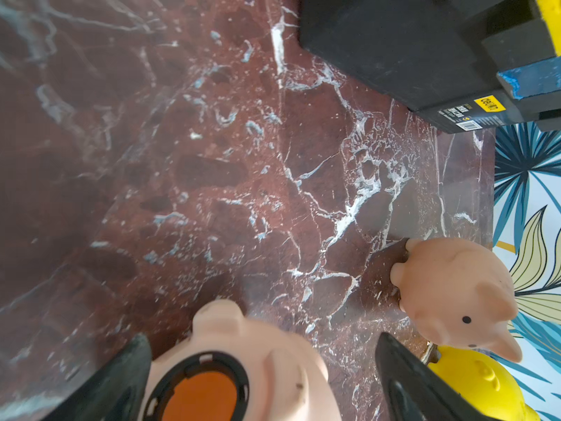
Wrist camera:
Depth reading at point (x=15, y=336)? Report lengths in metres.
0.102 m
Please verify whether the lens is less than 0.2 m from point (x=466, y=100).
nope
Is point (x=194, y=27) in excess of 0.3 m from the lens?
nope
Seen from the camera, which is farther off, point (x=474, y=404) or point (x=496, y=18)?
point (x=474, y=404)
Where along the depth axis is point (x=486, y=118), counting from the camera? Report lengths in metres.
0.328 m
